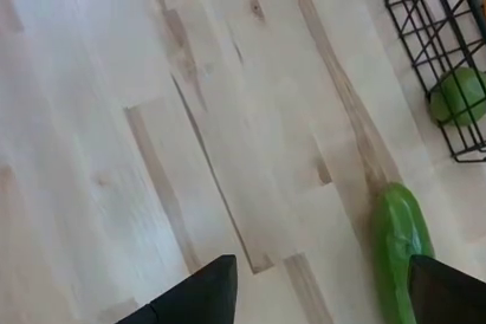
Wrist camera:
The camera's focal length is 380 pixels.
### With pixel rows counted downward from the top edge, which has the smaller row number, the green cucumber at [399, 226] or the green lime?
The green lime

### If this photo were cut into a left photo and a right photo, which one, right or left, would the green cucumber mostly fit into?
Right

